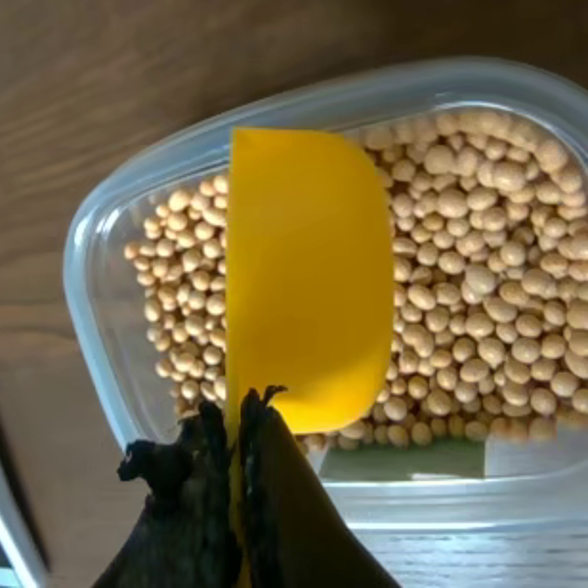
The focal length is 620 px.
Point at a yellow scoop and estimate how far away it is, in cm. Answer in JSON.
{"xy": [308, 231], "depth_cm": 11.7}
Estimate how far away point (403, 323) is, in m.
0.18
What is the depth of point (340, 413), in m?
0.12
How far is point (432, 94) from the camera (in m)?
0.14
